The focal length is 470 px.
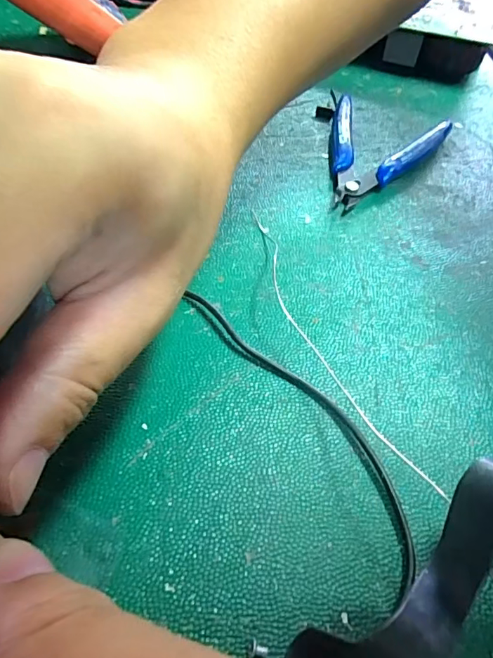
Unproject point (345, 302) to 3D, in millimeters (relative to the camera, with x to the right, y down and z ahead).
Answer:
(47, -13, 223)

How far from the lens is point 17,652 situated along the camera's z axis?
0.068m

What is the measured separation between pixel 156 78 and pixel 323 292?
0.125m

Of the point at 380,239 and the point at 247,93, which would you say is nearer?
the point at 247,93

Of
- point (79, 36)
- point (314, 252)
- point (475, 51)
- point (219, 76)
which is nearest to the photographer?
point (219, 76)

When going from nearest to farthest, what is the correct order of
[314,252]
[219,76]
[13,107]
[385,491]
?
[13,107] < [219,76] < [385,491] < [314,252]

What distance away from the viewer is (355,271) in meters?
0.237

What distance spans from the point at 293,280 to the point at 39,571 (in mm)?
170

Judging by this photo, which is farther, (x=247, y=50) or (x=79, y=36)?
(x=79, y=36)

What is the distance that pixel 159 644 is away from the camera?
0.064 metres

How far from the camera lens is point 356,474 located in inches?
6.75

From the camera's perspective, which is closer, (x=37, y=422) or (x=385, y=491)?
(x=37, y=422)

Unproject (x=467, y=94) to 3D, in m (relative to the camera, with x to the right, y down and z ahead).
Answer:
(0.175, -0.186, 0.373)

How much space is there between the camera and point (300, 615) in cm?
14.2

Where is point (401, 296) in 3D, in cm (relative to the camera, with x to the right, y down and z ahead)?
(7.5, -1.6, 22.8)

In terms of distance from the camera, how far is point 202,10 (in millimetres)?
146

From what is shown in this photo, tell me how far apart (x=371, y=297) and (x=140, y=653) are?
0.620 ft

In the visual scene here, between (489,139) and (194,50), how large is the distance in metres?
0.268

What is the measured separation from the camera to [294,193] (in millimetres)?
273

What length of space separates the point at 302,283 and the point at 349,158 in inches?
4.20

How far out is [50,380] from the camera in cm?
10.1

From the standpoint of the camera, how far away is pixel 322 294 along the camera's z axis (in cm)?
22.6

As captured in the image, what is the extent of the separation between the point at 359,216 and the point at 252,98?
13.1cm
